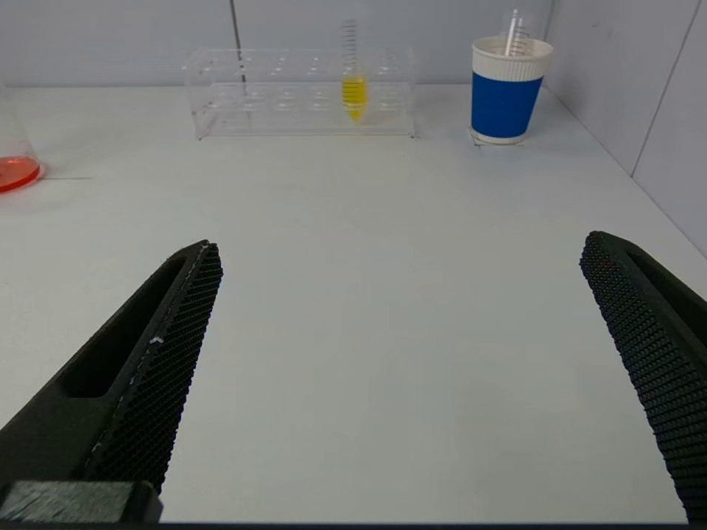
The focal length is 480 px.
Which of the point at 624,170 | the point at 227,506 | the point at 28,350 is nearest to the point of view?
the point at 227,506

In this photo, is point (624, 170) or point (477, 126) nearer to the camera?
point (624, 170)

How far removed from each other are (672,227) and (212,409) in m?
0.370

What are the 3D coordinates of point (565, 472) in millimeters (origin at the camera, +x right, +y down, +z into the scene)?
(99, 97, 219)

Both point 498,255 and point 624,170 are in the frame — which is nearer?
point 498,255

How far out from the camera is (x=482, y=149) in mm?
492

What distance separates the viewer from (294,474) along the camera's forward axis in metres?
0.222

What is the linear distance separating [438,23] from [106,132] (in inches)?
16.71

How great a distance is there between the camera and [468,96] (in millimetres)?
615

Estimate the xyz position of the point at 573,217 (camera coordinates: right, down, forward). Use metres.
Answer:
(0.181, -0.039, 0.390)

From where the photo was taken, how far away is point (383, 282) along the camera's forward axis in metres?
0.329

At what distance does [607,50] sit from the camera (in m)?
0.482

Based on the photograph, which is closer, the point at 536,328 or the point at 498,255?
the point at 536,328

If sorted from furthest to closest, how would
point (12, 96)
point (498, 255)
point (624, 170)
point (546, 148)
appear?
point (12, 96) > point (546, 148) > point (624, 170) > point (498, 255)

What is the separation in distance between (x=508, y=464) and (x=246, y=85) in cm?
45.2

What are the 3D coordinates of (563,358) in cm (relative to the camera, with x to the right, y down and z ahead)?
(12.1, 5.4, 27.3)

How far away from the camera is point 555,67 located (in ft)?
2.007

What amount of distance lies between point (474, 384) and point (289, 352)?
0.107 metres

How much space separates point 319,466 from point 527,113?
404 millimetres

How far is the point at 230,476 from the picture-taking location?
222mm

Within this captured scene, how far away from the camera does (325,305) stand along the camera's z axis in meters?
0.311

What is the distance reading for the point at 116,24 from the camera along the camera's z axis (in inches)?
24.45

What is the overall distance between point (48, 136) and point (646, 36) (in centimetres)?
60.9
